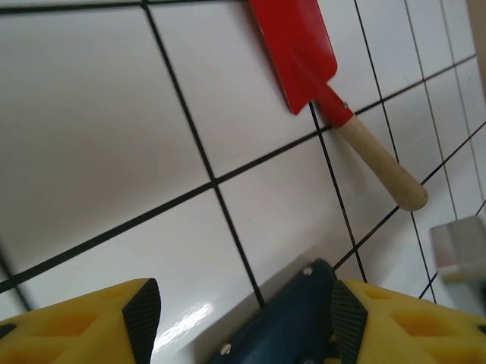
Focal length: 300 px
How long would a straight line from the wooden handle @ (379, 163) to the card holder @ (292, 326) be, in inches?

Best guess: 5.2 in.

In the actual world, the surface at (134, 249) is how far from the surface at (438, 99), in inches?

The distance is about 15.1 in.

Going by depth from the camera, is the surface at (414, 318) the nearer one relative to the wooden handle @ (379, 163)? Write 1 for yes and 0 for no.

1

